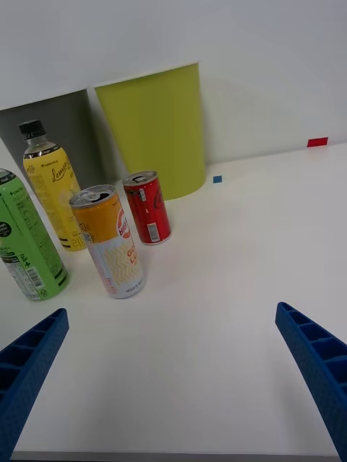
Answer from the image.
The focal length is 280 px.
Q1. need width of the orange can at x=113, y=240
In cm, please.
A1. 5.1 centimetres

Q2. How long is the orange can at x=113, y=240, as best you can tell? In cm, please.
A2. 13.9 centimetres

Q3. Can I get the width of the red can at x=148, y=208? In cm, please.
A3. 5.0 centimetres

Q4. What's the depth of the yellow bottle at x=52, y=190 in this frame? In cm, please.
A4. 41.8 centimetres

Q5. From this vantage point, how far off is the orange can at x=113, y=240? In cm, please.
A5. 31.1 centimetres

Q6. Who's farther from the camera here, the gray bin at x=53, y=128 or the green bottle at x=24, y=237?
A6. The gray bin

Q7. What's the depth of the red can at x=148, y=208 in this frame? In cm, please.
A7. 41.0 centimetres

